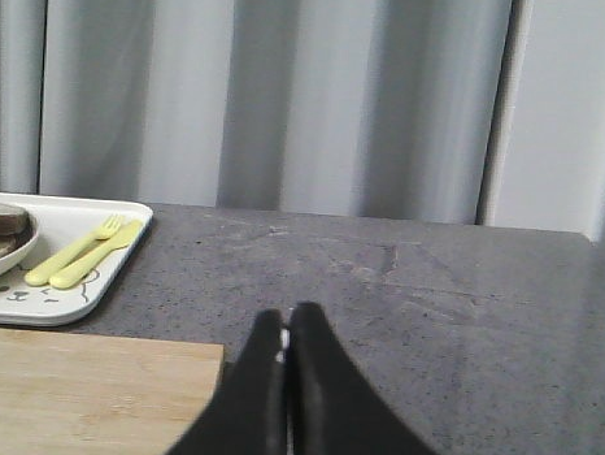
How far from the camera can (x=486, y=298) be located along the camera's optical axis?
606 mm

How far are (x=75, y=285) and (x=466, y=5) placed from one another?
0.52 meters

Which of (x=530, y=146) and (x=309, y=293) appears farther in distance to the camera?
(x=530, y=146)

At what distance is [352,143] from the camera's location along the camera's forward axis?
2.534 feet

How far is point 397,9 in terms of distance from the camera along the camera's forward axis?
0.72 m

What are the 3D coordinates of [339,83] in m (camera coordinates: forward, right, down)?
(0.759, 0.045, -0.172)

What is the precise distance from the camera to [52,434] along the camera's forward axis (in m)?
0.36

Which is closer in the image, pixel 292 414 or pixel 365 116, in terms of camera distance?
pixel 292 414

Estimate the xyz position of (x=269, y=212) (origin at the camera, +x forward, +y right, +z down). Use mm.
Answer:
(780, -40, -18)

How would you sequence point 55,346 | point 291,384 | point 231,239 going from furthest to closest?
1. point 231,239
2. point 55,346
3. point 291,384

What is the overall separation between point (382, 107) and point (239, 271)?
0.920ft

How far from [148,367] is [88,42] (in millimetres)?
459

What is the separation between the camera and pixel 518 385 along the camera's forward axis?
1.567ft

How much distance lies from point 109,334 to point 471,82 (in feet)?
1.61

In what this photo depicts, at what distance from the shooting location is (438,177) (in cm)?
79.4

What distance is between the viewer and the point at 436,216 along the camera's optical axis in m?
0.81

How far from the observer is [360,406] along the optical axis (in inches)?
3.21

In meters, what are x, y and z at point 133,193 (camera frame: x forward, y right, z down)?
(0.844, -0.226, -0.046)

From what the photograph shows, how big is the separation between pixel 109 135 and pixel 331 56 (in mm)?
298

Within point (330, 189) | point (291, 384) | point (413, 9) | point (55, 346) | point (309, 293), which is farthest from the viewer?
point (330, 189)

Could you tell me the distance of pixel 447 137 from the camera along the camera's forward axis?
773mm

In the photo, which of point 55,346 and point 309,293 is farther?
point 309,293

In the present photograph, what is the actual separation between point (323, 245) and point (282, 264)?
0.07 m
